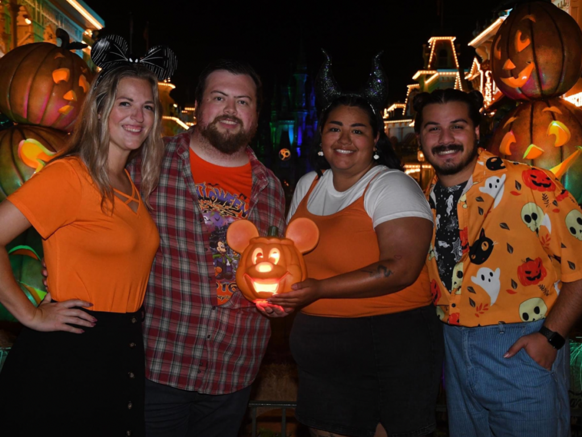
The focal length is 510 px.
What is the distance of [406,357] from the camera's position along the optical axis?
2.79 meters

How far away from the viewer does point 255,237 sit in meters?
2.92

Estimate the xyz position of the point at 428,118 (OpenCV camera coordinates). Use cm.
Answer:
(85, -62, 315)

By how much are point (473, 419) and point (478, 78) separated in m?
16.1

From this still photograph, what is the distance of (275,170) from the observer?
61.4 m

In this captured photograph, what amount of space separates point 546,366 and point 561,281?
491 mm

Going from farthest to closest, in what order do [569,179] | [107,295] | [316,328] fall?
[569,179], [316,328], [107,295]

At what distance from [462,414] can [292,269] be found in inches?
54.6

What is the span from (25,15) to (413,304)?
30.3 feet

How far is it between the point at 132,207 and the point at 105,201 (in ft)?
0.70

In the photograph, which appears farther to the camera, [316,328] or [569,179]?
[569,179]

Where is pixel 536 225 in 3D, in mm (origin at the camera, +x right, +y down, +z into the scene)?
(1370, 36, 2824)

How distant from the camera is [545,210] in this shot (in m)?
2.79

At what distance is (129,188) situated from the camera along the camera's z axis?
9.11 feet

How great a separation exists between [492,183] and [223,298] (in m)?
1.73

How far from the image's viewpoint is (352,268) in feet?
9.32

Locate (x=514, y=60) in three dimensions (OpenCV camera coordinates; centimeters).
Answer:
(257, -182, 583)

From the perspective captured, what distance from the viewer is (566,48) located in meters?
5.65

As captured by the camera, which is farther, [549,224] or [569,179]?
[569,179]

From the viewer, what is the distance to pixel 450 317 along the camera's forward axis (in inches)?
116

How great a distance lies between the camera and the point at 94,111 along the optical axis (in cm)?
263

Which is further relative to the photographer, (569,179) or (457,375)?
(569,179)

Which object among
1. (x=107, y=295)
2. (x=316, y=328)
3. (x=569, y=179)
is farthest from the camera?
(x=569, y=179)
